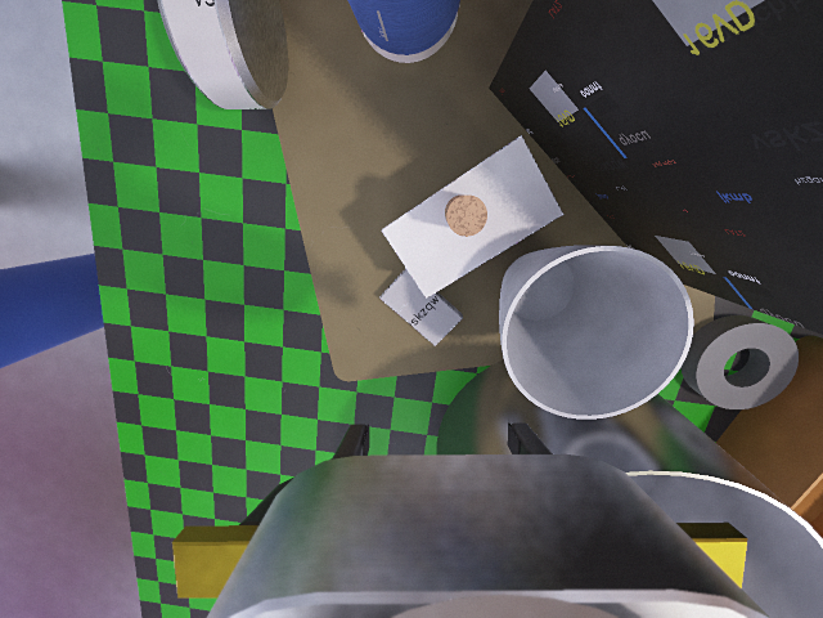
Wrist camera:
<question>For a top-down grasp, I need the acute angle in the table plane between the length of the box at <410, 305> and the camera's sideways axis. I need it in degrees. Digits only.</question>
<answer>42</answer>
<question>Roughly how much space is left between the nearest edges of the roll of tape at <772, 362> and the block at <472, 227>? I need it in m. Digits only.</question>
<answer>0.16</answer>
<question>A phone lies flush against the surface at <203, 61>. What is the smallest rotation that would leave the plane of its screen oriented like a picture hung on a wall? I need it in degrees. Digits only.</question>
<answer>49</answer>
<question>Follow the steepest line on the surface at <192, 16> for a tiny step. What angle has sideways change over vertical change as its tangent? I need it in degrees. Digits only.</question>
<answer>75</answer>
